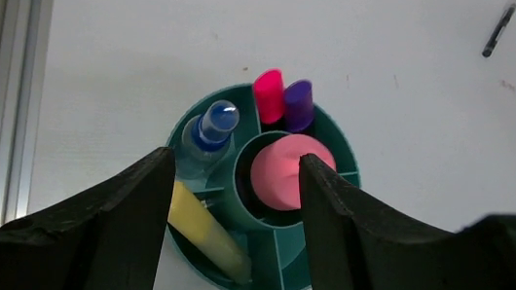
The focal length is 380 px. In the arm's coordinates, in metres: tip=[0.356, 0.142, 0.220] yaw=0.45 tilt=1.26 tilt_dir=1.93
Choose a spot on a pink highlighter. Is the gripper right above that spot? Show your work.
Pink highlighter: pixel (269, 95)
Where the gripper would land: (200, 198)
Gap right in the image ≈ 0.044 m
Gap up in the image ≈ 0.072 m
Image right, in the arm's axes = (cos(yaw), sin(yaw)) = (cos(0.45), sin(0.45)) = (0.900, 0.435)
Image up, in the arm's axes = (-sin(yaw), cos(yaw)) = (-0.435, 0.900)
Move = gap right × image right + gap up × image up = 0.044 × (0.900, 0.435) + 0.072 × (-0.435, 0.900) = (0.008, 0.084) m
Target = tip + move = (0.356, 0.142) + (0.008, 0.084) = (0.364, 0.226) m
Distance to move = √(0.008² + 0.084²) = 0.084 m
Lined up (within 0.02 m)? 0.084 ≥ 0.02, so no
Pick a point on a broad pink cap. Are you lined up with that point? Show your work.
Broad pink cap: pixel (279, 173)
Where the gripper would land: (200, 198)
Gap right in the image ≈ 0.036 m
Gap up in the image ≈ 0.007 m
Image right, in the arm's axes = (cos(yaw), sin(yaw)) = (cos(0.45), sin(0.45)) = (0.900, 0.435)
Image up, in the arm's axes = (-sin(yaw), cos(yaw)) = (-0.435, 0.900)
Move = gap right × image right + gap up × image up = 0.036 × (0.900, 0.435) + 0.007 × (-0.435, 0.900) = (0.029, 0.022) m
Target = tip + move = (0.356, 0.142) + (0.029, 0.022) = (0.385, 0.164) m
Distance to move = √(0.029² + 0.022²) = 0.036 m
Lined up (within 0.02 m)? 0.036 ≥ 0.02, so no
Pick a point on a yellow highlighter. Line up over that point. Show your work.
Yellow highlighter: pixel (203, 232)
Where the gripper would land: (200, 198)
Gap right in the image ≈ 0.005 m
Gap up in the image ≈ -0.019 m
Image right, in the arm's axes = (cos(yaw), sin(yaw)) = (cos(0.45), sin(0.45)) = (0.900, 0.435)
Image up, in the arm's axes = (-sin(yaw), cos(yaw)) = (-0.435, 0.900)
Move = gap right × image right + gap up × image up = 0.005 × (0.900, 0.435) + (-0.019) × (-0.435, 0.900) = (0.013, -0.015) m
Target = tip + move = (0.356, 0.142) + (0.013, -0.015) = (0.369, 0.127) m
Distance to move = √(0.013² + (-0.015)²) = 0.01985 m
Already lined up (within 0.02 m)? 0.01985 < 0.02, so yes
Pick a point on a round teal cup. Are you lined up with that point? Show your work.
Round teal cup: pixel (270, 287)
Where the gripper would land: (200, 198)
Gap right in the image ≈ 0.053 m
Gap up in the image ≈ -0.052 m
Image right, in the arm's axes = (cos(yaw), sin(yaw)) = (cos(0.45), sin(0.45)) = (0.900, 0.435)
Image up, in the arm's axes = (-sin(yaw), cos(yaw)) = (-0.435, 0.900)
Move = gap right × image right + gap up × image up = 0.053 × (0.900, 0.435) + (-0.052) × (-0.435, 0.900) = (0.070, -0.024) m
Target = tip + move = (0.356, 0.142) + (0.070, -0.024) = (0.426, 0.118) m
Distance to move = √(0.070² + (-0.024)²) = 0.074 m
Lined up (within 0.02 m)? 0.074 ≥ 0.02, so no
